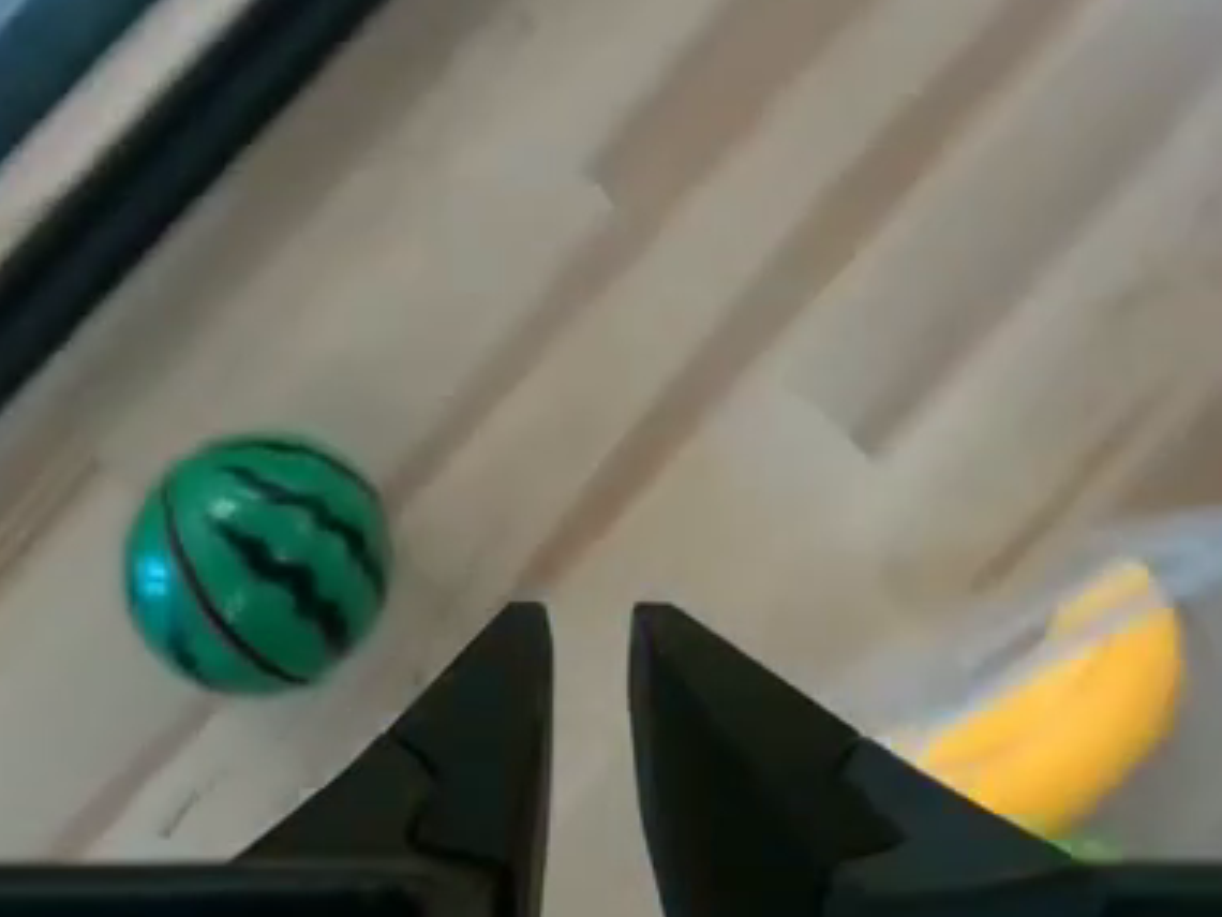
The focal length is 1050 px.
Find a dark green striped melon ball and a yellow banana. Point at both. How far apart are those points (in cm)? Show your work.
Dark green striped melon ball: pixel (258, 545), depth ~ 22.1 cm
Yellow banana: pixel (1037, 751), depth ~ 25.9 cm
Offset across the image ~ 19.3 cm
Depth offset = 25.9 - 22.1 = 3.8 cm
Distance = sqrt(offset across the image**2 + depth offset**2) = sqrt(19.3**2 + 3.8**2) = 19.7 cm
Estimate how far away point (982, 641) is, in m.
0.285
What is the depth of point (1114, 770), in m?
0.261
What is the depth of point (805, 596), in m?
0.283
